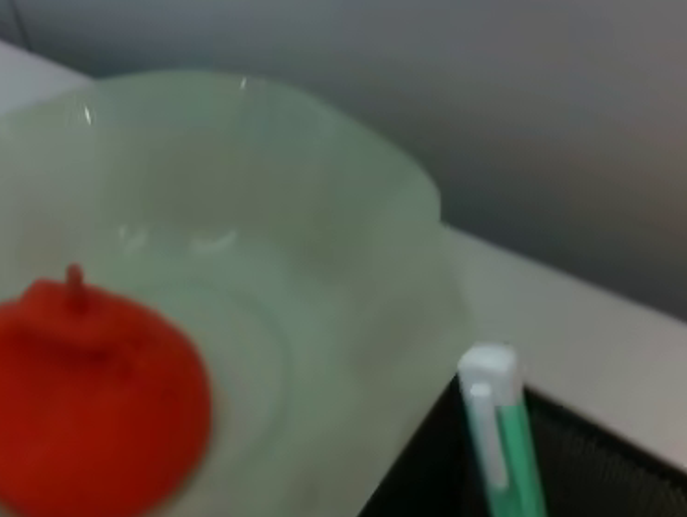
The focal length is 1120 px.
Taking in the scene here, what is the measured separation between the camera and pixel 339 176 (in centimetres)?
42.1

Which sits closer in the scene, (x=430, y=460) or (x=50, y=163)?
(x=430, y=460)

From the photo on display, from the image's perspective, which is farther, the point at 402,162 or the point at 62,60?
the point at 62,60

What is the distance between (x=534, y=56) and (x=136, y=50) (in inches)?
8.58

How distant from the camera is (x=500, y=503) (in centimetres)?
29.8

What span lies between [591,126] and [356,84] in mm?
108

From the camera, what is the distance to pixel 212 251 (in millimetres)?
453

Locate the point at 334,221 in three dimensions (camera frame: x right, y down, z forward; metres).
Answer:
(-0.004, -0.014, 0.425)

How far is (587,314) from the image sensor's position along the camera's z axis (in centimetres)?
43.1

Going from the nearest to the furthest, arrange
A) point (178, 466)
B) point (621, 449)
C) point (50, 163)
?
point (621, 449) → point (178, 466) → point (50, 163)

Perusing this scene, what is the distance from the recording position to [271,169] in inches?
17.18

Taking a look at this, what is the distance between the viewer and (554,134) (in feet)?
1.487

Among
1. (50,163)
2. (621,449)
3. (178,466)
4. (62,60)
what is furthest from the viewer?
(62,60)

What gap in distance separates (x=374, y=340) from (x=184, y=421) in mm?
75

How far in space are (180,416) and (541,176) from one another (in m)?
0.195

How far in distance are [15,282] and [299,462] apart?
133 mm

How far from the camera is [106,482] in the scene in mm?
355

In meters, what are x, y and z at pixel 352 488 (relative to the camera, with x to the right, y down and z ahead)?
(0.003, 0.076, 0.373)

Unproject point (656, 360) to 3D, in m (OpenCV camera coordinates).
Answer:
(0.116, 0.038, 0.418)

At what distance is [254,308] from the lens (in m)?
0.437

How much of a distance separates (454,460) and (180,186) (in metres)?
0.189

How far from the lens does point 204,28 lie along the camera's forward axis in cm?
51.2
